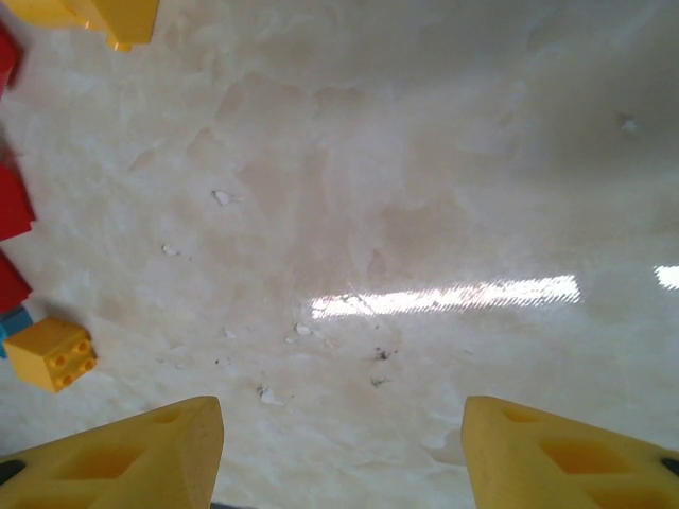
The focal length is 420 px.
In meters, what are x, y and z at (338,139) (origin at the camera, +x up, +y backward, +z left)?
(0.045, -0.157, 0.000)

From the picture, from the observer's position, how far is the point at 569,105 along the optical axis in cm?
12.4

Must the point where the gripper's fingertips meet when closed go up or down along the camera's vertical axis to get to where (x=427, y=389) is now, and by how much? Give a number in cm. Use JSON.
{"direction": "down", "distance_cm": 2.4}

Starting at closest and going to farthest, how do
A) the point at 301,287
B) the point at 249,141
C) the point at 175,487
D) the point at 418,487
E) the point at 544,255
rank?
the point at 175,487
the point at 544,255
the point at 249,141
the point at 301,287
the point at 418,487

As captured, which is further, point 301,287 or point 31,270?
point 31,270

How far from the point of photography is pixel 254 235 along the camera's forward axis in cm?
19.1

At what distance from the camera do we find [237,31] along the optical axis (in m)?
0.155

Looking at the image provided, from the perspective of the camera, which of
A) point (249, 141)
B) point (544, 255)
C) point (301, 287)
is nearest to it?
point (544, 255)

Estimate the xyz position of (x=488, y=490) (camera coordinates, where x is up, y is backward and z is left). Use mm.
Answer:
(-44, -79, -29)

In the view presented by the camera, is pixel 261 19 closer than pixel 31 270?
Yes

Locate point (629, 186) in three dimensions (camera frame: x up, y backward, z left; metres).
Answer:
(0.022, -0.126, -0.088)

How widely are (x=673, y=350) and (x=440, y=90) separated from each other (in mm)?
118

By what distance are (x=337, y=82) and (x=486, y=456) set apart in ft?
0.411

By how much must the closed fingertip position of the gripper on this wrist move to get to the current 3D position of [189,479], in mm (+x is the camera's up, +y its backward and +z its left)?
(-5, 18, 28)

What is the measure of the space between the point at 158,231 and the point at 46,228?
0.094 metres

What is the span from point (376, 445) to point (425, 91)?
0.566 feet

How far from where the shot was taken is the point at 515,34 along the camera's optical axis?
0.122 meters

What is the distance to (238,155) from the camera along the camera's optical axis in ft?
0.580

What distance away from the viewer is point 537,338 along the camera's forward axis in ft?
0.518

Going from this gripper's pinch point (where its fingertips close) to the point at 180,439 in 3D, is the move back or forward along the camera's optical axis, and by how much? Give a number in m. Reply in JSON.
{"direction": "back", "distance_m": 0.021}

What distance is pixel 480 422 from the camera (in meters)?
0.083

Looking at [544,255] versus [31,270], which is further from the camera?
[31,270]

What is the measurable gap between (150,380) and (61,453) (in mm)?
230

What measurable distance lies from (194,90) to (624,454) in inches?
7.12

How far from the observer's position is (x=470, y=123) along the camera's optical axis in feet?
0.448

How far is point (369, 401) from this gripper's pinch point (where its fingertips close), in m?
0.118

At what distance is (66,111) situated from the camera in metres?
0.206
